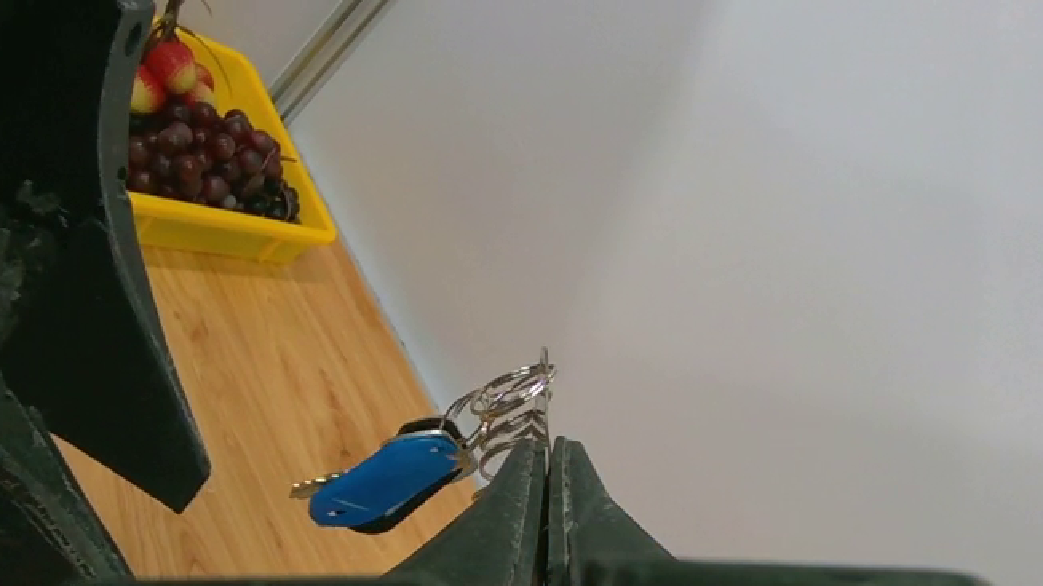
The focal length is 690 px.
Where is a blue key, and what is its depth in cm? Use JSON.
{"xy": [414, 462], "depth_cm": 18.2}
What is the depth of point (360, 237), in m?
0.825
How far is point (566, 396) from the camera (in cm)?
72.2
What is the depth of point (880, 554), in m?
0.602
